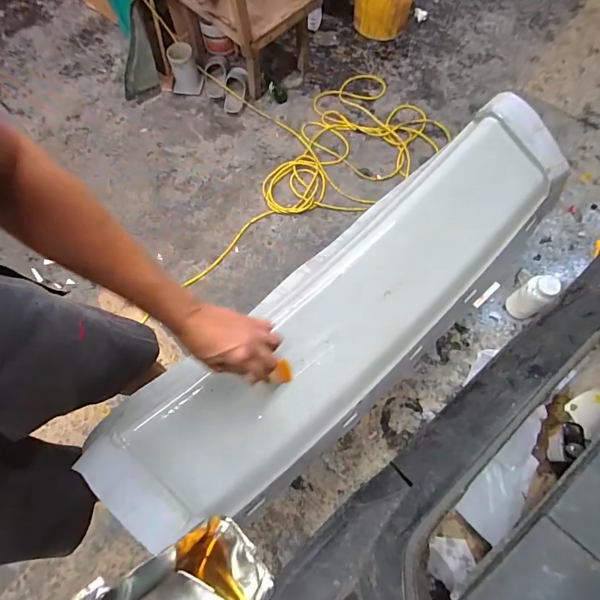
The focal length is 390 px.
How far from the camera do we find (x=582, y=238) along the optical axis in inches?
57.17

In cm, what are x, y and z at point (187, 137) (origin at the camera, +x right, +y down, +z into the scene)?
(-47.9, -69.2, 166.5)

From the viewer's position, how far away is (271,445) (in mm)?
600

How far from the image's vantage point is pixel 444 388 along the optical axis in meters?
1.26

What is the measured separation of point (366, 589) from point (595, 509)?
1.423 ft

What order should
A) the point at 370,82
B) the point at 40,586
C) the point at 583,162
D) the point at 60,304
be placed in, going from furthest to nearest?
the point at 370,82
the point at 583,162
the point at 40,586
the point at 60,304

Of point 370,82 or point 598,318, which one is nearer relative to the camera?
point 598,318

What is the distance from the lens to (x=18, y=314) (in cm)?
50.9

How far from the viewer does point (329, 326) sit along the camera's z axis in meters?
0.66

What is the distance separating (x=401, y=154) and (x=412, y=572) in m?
1.41

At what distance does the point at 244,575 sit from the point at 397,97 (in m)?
1.80

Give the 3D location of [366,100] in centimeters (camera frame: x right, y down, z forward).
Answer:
(29.1, -87.7, 172.1)

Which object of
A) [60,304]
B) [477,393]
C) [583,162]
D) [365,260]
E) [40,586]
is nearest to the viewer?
[60,304]

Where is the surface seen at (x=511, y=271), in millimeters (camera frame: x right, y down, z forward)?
(764, -103, 1416)

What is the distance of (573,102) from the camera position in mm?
1707

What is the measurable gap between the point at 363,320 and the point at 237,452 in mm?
289

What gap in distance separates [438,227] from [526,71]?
1623 mm

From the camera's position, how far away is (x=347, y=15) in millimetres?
2012

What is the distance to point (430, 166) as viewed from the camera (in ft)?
2.60

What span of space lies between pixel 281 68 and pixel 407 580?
2.03 metres

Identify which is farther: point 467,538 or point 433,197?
point 467,538

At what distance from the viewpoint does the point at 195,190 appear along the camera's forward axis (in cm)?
158.6

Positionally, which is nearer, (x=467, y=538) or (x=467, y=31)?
(x=467, y=538)
